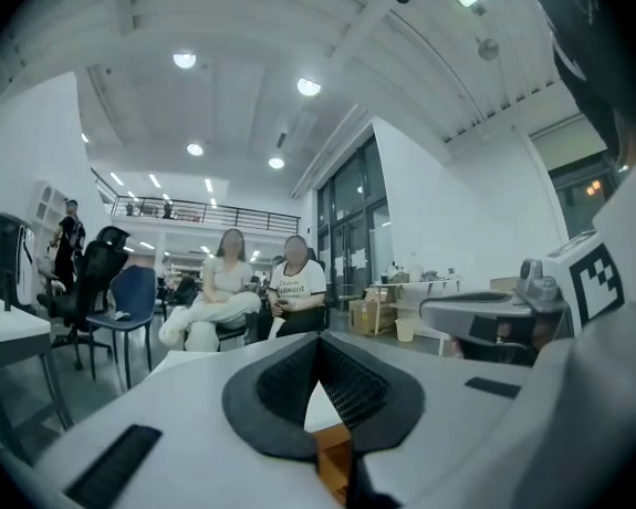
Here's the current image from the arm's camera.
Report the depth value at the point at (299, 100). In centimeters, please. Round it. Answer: 316cm
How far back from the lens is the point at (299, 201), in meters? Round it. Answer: 6.49m
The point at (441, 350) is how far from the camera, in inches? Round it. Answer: 53in
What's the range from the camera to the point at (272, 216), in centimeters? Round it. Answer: 599cm
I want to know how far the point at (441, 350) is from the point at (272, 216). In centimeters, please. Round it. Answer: 599cm
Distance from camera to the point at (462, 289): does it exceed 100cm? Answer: Yes
